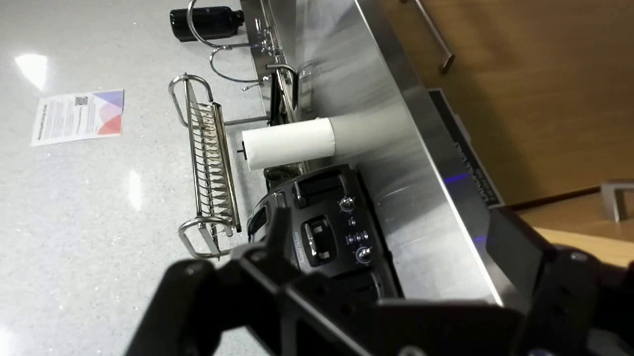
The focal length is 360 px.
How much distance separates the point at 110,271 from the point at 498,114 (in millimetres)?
1046

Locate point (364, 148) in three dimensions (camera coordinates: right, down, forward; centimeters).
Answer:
(7.5, -5.3, 62.0)

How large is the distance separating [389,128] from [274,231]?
400 millimetres

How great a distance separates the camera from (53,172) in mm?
1189

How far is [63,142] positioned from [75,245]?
0.417 m

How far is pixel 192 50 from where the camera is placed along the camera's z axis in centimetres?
153.0

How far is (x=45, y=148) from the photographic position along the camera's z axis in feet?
4.072

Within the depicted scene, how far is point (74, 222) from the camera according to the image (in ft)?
3.606

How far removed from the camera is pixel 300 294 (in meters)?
0.090

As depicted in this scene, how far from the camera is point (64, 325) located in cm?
94.3

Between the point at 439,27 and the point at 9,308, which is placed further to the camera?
the point at 9,308

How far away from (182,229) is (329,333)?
819 millimetres

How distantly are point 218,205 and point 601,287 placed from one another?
2.945ft

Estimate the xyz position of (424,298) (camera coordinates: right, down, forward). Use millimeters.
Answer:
(140, 162, 490)

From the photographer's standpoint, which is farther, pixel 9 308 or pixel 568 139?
pixel 9 308

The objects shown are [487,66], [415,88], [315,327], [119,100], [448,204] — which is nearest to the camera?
[315,327]

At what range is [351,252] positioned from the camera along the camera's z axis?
0.567 meters

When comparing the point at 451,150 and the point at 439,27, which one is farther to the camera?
the point at 439,27

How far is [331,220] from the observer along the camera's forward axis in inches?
23.54

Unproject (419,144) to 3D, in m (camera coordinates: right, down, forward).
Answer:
(0.117, -0.042, 0.433)

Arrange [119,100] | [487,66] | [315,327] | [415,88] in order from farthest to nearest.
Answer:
[119,100], [487,66], [415,88], [315,327]

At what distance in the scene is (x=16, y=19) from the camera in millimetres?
1598

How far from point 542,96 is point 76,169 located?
1.315 metres
